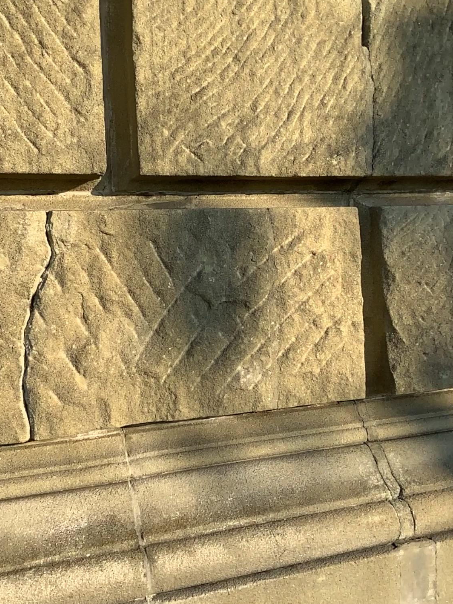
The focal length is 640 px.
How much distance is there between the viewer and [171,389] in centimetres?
133

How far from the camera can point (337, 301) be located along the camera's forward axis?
1.46 m

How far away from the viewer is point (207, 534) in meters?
1.31

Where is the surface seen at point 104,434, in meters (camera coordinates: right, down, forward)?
(-0.25, 0.27, 1.31)

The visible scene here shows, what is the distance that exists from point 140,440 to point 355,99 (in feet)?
2.95

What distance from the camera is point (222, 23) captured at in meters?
1.33

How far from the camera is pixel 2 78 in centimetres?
116

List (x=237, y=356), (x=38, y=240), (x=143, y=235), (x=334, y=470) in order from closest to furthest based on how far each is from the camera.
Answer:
(x=38, y=240)
(x=143, y=235)
(x=237, y=356)
(x=334, y=470)

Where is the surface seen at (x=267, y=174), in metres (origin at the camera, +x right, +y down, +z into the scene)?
(0.09, -0.28, 1.39)

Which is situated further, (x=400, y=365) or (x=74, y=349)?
(x=400, y=365)

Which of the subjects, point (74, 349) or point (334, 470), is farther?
point (334, 470)

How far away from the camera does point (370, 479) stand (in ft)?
4.90

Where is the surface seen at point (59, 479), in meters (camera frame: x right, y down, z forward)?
(-0.34, 0.36, 1.31)

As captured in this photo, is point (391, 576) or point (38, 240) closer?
point (38, 240)

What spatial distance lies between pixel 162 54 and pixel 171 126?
5.8 inches

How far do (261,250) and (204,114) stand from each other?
0.31 meters

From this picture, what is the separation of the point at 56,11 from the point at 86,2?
0.23 ft

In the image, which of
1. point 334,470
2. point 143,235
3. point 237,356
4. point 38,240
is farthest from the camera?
point 334,470

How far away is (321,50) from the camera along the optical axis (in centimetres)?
142

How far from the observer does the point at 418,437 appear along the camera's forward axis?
159 centimetres

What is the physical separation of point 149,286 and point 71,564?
54cm

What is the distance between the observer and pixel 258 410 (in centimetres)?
143

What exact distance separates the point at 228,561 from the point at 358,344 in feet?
1.79
